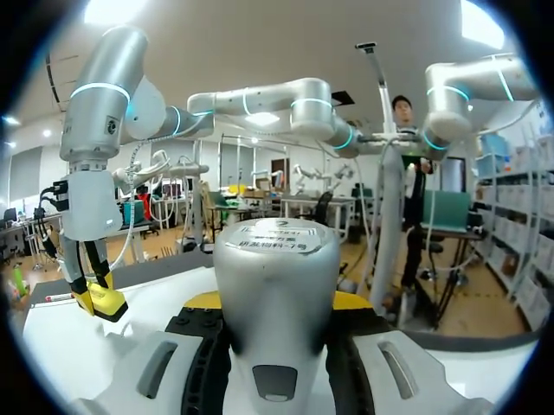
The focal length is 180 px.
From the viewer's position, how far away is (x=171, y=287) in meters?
0.334

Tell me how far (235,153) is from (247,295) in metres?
5.117

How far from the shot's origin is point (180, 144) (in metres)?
4.157

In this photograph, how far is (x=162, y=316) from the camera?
0.234 metres

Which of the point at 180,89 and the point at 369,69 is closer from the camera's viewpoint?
the point at 369,69

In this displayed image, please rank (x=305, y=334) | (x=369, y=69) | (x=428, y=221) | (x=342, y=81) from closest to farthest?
(x=305, y=334) → (x=428, y=221) → (x=369, y=69) → (x=342, y=81)

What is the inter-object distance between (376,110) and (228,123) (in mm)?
3363

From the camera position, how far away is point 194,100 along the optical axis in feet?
1.615

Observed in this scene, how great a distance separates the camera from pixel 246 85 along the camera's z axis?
7.753 feet

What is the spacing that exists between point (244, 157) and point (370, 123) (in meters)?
3.460

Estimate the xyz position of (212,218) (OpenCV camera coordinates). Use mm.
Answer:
(-902, 57, 2283)

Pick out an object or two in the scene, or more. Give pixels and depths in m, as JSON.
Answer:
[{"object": "probe", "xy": [274, 285], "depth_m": 0.057}]

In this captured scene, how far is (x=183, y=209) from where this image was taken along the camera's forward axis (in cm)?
403.9

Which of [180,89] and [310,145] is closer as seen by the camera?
[180,89]

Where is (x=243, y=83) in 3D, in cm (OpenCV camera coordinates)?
(-59.4, -204.8, 229.9)

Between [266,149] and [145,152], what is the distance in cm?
339.1

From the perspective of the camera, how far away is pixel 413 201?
2.579 ft

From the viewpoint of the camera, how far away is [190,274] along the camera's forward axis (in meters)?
0.409
